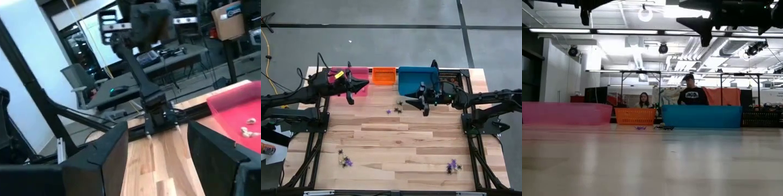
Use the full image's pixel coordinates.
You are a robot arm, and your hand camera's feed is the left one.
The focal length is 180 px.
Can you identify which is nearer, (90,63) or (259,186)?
(259,186)

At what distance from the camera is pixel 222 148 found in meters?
0.07

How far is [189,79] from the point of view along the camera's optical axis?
3478mm

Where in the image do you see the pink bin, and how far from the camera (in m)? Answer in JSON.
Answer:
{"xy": [260, 109], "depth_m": 0.510}

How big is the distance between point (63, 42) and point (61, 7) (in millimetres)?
624

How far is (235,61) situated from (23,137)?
12.822 feet

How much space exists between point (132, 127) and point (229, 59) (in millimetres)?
2187

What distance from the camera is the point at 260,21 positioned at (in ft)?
5.86

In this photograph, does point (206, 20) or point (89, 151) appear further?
point (206, 20)

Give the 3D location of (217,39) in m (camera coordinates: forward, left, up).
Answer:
(2.223, -1.145, 0.767)

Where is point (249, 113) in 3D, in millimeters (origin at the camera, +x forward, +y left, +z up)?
(516, -368, -48)

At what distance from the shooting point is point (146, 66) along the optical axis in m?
1.06

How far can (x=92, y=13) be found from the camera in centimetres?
313.3

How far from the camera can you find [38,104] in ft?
2.06

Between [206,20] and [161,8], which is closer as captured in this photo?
[161,8]

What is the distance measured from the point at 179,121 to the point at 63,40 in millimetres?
3518

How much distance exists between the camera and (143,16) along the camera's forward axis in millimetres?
286

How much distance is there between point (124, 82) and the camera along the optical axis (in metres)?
1.25
